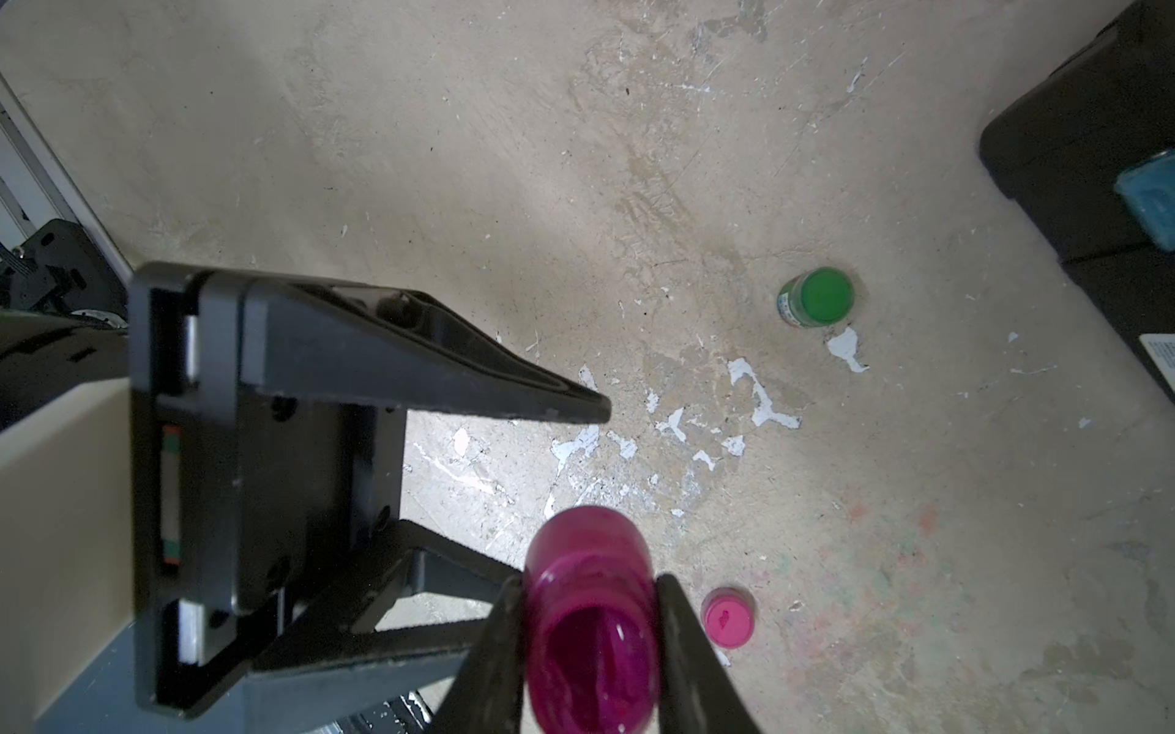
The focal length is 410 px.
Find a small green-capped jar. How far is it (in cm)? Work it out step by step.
Location: (817, 298)
Opposite edges: (805, 273), (826, 326)
Span in pixels = √((826 - 805)² + (326 - 273)²) = 57 px
Real span ≈ 3.3 cm
Distance = focal length × real span / span in pixels = 410 × 3.3 / 57 = 23.7 cm
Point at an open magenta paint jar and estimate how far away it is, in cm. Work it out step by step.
Location: (588, 559)
Opposite edges: (524, 623), (657, 618)
Span in pixels = √((657 - 524)² + (623 - 618)²) = 133 px
Real span ≈ 2.6 cm
Distance = focal length × real span / span in pixels = 410 × 2.6 / 133 = 8.0 cm
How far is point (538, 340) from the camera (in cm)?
29.2
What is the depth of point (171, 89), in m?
0.302
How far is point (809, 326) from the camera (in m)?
0.262
